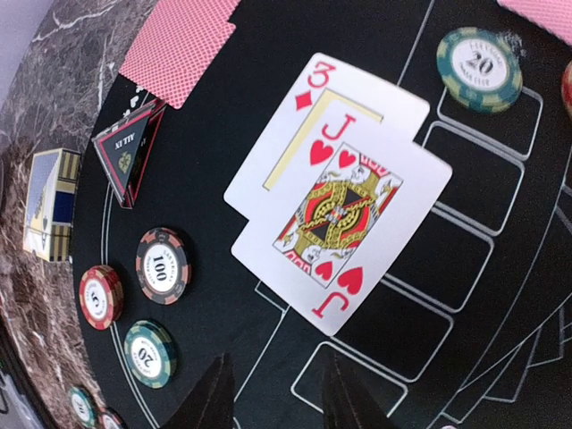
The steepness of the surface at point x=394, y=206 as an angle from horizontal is 0 degrees.
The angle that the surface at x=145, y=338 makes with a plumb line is 89 degrees.
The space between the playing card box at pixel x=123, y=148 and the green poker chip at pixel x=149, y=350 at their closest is 7 centimetres.
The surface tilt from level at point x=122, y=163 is 1 degree.
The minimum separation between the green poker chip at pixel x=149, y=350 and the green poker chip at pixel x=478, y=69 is 18 centimetres.
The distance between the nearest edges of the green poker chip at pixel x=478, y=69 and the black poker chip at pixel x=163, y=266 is 14 centimetres.
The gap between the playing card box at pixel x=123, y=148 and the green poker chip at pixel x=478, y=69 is 15 centimetres.
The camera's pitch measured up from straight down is 22 degrees.
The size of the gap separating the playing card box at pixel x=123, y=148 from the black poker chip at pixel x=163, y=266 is 3 centimetres.
